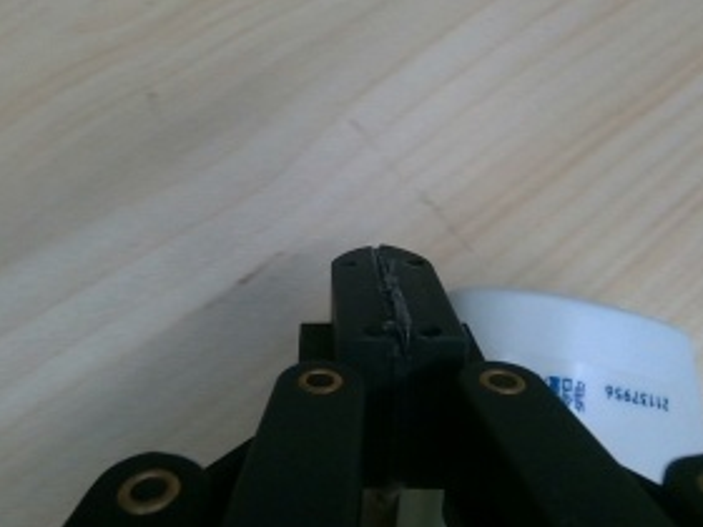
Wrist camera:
**Question:** The surface at (397, 282) or the surface at (239, 89): which one is farther away from the camera? Answer in JSON.
**Answer:** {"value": "surface at (239, 89)"}

**Question:** Nearer to camera: the surface at (541, 224), or the surface at (480, 314)? Answer in JSON.
**Answer:** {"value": "surface at (480, 314)"}

**Question:** Given the surface at (638, 106) and the surface at (696, 480), return the one farther from the camera. Answer in JSON.
**Answer:** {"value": "surface at (638, 106)"}

**Question:** What is the depth value of the surface at (674, 176)? (in cm) Answer in JSON.
**Answer:** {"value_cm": 14.8}

